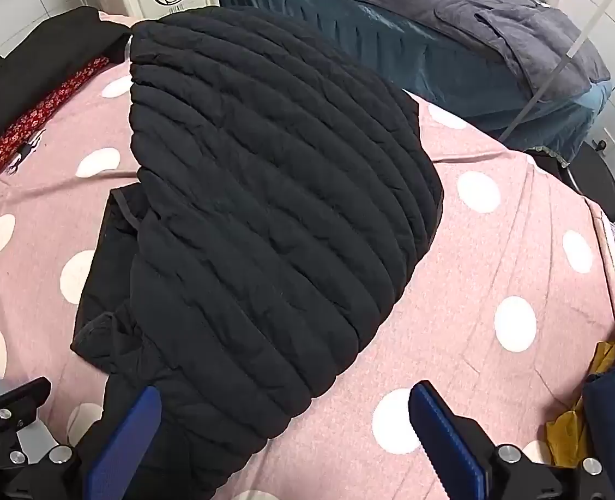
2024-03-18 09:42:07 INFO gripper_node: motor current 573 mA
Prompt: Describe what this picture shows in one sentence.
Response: A black quilted garment or cover lies on a pink cloth with white dots, with gripper fingers at the bottom edge and other fabrics around the sides.

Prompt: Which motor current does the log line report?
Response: 573 mA

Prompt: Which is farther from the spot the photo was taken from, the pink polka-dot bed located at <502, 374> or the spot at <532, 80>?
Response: The spot at <532, 80>

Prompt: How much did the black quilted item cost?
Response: Can't tell from the photo.

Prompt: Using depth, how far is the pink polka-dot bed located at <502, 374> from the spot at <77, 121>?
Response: 72.0 cm

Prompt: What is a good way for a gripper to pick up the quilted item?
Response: Pinch a fold or edge of the fabric gently and lift slowly so it doesn't snag.

